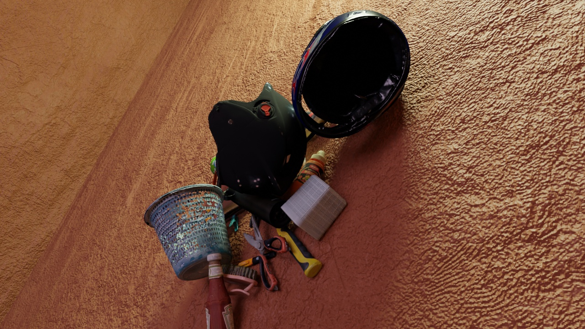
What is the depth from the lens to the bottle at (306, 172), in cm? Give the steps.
Opposite edges: (320, 150), (291, 195)
Actual span parallel to the image plane ~ 13.5 cm
Span in the image = sqrt((320 - 291)**2 + (195 - 150)**2) = 54 px
Focal length ~ 420 px
Depth = focal length * actual span / span in the image = 420 * 13.5 / 54 = 105.0 cm
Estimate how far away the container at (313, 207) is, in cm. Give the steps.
Opposite edges: (331, 187), (297, 226)
Actual span parallel to the image plane ~ 11.7 cm
Span in the image = sqrt((331 - 297)**2 + (226 - 187)**2) = 52 px
Depth = focal length * actual span / span in the image = 420 * 11.7 / 52 = 94.5 cm
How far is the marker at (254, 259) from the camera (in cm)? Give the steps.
Opposite edges: (238, 265), (276, 252)
Actual span parallel to the image plane ~ 10.1 cm
Span in the image = sqrt((276 - 238)**2 + (265 - 252)**2) = 40 px
Depth = focal length * actual span / span in the image = 420 * 10.1 / 40 = 106.0 cm
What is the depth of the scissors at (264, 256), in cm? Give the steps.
Opposite edges: (252, 215), (277, 290)
Actual span parallel to the image plane ~ 19.1 cm
Span in the image = sqrt((277 - 252)**2 + (290 - 215)**2) = 79 px
Depth = focal length * actual span / span in the image = 420 * 19.1 / 79 = 101.5 cm
